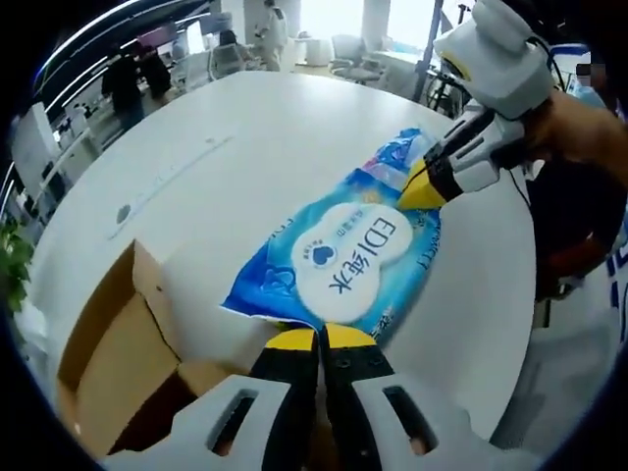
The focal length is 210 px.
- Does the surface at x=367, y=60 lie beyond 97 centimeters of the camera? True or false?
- true
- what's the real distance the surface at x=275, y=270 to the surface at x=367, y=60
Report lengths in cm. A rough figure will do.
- 288 centimeters
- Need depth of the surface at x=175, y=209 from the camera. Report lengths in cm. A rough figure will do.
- 23 centimeters
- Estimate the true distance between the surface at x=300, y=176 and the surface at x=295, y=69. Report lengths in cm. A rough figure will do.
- 440 centimeters
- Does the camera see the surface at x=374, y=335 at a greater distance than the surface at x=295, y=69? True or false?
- false
